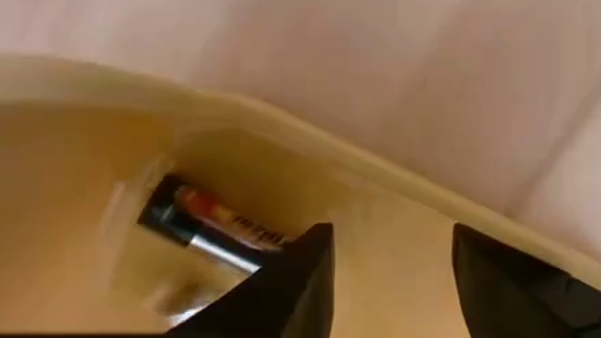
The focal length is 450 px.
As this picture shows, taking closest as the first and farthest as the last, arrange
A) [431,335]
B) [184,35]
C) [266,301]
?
1. [266,301]
2. [184,35]
3. [431,335]

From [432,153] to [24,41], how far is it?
103 mm

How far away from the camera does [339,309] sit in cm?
13.3

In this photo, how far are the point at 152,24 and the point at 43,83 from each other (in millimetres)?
28

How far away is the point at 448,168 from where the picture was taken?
0.123 m

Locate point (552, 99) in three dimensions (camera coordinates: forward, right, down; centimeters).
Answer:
(11.8, 7.1, -2.0)

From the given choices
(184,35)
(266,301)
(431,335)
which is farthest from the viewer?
(431,335)

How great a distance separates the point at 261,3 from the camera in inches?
4.19

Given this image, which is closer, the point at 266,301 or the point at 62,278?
the point at 266,301

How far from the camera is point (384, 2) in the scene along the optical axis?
107 millimetres

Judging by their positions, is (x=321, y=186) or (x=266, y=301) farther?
(x=321, y=186)

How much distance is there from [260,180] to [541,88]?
0.267ft

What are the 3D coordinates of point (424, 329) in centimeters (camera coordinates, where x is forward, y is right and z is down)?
(13.7, 3.9, 5.1)

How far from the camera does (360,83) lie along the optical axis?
114 millimetres

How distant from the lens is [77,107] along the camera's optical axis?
4.30 inches

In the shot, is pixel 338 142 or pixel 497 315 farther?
pixel 338 142

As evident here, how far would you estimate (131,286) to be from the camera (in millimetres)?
125

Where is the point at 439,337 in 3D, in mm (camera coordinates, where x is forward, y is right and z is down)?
(139, 45, 54)

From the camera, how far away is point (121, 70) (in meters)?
0.110

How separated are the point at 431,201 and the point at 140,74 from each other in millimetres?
83

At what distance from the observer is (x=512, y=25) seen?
11.1 centimetres

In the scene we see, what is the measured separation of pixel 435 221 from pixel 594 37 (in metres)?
0.067

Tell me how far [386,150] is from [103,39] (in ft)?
0.242
